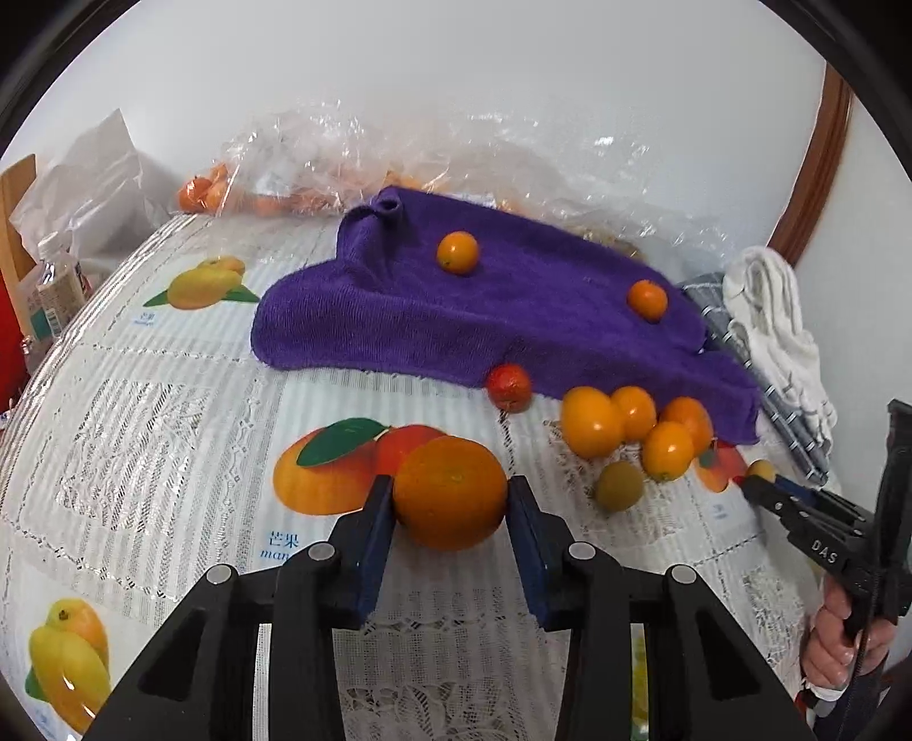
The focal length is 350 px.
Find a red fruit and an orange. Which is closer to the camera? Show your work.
Red fruit: at (508, 384), depth ≈ 16.7 cm
Orange: at (451, 482), depth ≈ 10.2 cm
Comparison: 10.2 < 16.7
Closer: orange
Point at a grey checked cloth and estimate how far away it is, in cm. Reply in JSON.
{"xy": [704, 289], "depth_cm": 36.6}
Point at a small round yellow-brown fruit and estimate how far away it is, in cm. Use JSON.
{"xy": [619, 487], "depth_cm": 14.3}
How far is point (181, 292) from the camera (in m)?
0.174
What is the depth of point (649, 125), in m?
0.321
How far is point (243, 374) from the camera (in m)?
0.151
